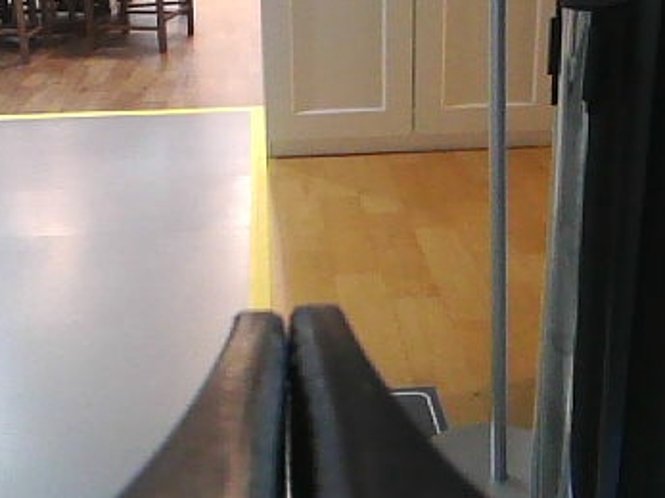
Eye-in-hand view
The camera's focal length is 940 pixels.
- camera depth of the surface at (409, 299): 222 centimetres
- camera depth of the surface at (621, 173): 104 centimetres
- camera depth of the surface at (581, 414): 114 centimetres
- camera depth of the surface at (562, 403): 117 centimetres
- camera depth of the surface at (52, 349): 205 centimetres
